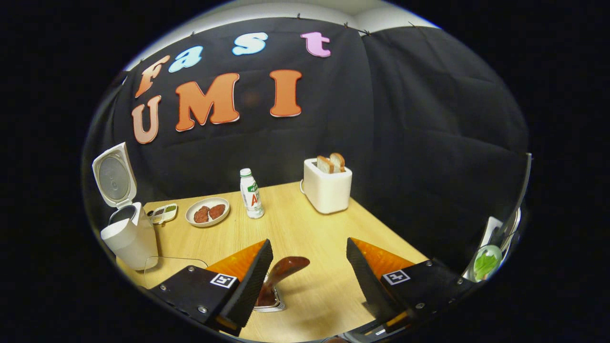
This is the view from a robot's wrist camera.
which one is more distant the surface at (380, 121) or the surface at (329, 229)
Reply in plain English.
I'd go with the surface at (380, 121).
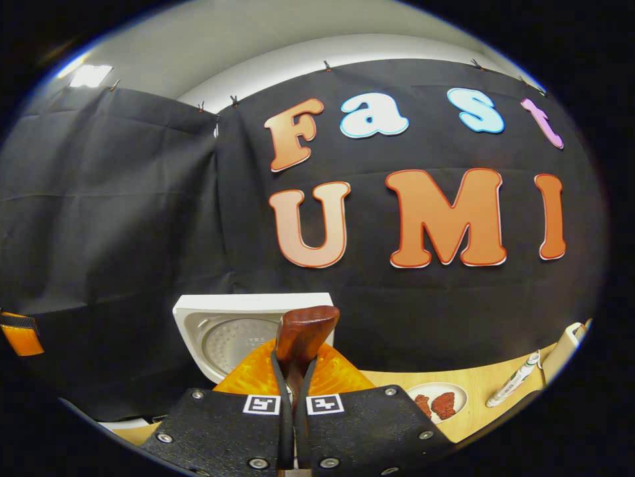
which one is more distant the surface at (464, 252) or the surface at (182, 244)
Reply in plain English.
I'd go with the surface at (182, 244).
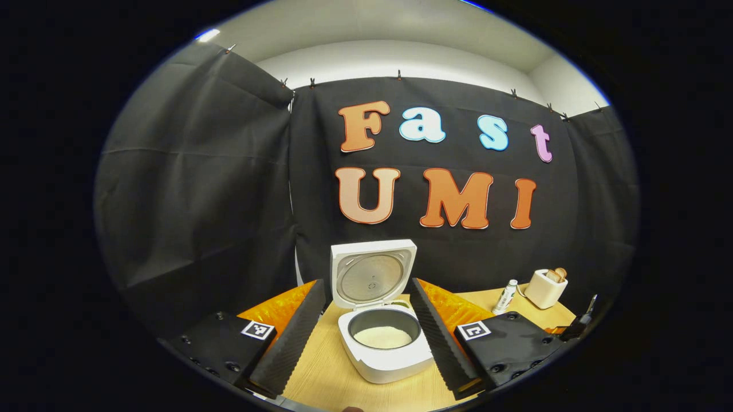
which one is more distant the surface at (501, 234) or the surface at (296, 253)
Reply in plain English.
I'd go with the surface at (296, 253).
